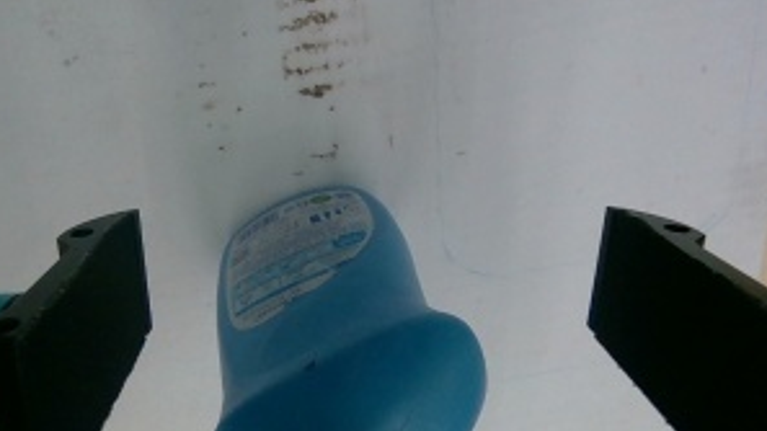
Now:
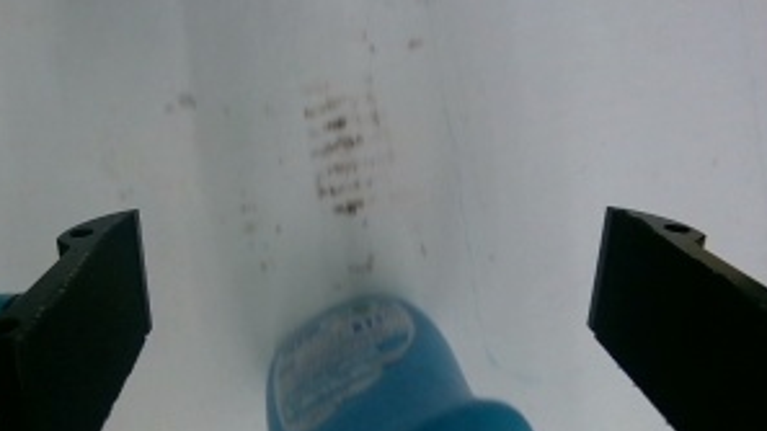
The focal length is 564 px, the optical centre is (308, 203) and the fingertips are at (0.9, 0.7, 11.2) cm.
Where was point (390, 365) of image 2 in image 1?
[344, 265]
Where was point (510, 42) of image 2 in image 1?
out of view
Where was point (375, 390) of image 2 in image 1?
[326, 292]
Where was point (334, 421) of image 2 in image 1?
[281, 321]
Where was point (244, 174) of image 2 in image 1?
[202, 45]
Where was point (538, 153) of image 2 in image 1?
[524, 48]
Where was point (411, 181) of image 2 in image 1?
[385, 67]
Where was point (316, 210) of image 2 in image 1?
[281, 91]
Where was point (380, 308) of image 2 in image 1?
[341, 200]
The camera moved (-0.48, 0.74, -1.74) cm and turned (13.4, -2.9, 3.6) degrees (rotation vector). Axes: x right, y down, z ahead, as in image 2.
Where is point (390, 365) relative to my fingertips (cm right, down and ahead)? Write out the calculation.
Match in image 1: (344, 265)
Lens distortion: small
With the camera's turn undone = (344, 265) rotated by (-13.4, 2.9, -3.6) degrees = (384, 402)
Shift in y = 402 - 365 = 37 px
Pixels from centre = 402 - 203 = 199 px
Depth = (focal length * move down - pixels from centre * move ahead) / shift = (564 * 0.74 - 199 * (-1.74)) / 37 = (417.36 - (-346.26)) / 37 = 763.62 / 37 = 20.6 cm
Right of the camera = (x - centre x) * depth / focal length = (390 - 308) * 20.6 / 564 = 3.0 cm
Down from the camera = (y - centre y) * depth / focal length = (365 - 203) * 20.6 / 564 = 5.9 cm
From the fingertips = (right, down, depth) - fingertips = (3.0, 5.9, 20.6) - (0.9, 0.7, 11.2) = (2.1, 5.2, 9.4) cm
Between the fingers? no
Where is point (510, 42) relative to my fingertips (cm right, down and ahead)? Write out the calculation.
Match in image 1: out of view, so can't triangulate
Estimated depth ≈ 30.8 cm
Right of the camera = (x - centre x) * depth / focal length = (510 - 308) * 30.8 / 564 = 11.0 cm
Down from the camera = (y - centre y) * depth / focal length = (42 - 203) * 30.8 / 564 = -8.8 cm
From the fingertips = (right, down, depth) - fingertips = (11.0, -8.8, 30.8) - (0.9, 0.7, 11.2) = (10.1, -9.5, 19.6) cm
Between the fingers? no
